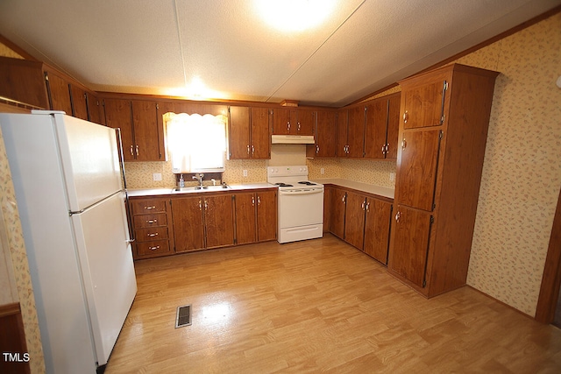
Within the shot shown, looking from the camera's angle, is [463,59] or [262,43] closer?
[262,43]

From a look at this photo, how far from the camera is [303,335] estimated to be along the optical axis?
1785 mm

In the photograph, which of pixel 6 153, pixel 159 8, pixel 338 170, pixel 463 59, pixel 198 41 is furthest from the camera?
pixel 338 170

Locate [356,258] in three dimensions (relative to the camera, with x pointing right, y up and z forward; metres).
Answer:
(1.12, -1.06, 3.10)

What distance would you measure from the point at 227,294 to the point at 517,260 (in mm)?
2924

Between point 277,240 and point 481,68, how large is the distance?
335 cm

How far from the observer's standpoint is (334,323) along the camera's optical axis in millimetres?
1917

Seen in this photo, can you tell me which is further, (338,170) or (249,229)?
(338,170)

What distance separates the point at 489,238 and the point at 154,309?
355 centimetres

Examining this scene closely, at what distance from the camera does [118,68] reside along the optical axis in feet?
7.83

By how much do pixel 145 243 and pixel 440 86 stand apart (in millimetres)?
4061

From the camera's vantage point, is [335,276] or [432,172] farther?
[335,276]

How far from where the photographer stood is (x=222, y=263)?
2.99 m

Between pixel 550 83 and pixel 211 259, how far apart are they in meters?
4.03

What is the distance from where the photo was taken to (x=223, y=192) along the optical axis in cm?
331

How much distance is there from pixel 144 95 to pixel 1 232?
2.71 metres

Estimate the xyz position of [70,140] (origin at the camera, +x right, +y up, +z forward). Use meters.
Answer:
(-1.30, 0.29, 1.30)

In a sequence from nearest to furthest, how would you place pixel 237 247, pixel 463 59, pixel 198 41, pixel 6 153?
1. pixel 6 153
2. pixel 198 41
3. pixel 463 59
4. pixel 237 247

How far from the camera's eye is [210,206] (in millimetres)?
3287

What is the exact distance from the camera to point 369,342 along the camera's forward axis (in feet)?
5.64

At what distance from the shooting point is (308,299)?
7.35 feet

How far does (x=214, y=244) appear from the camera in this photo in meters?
3.38

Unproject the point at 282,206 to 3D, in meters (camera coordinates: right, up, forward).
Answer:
(0.04, -0.32, 3.53)
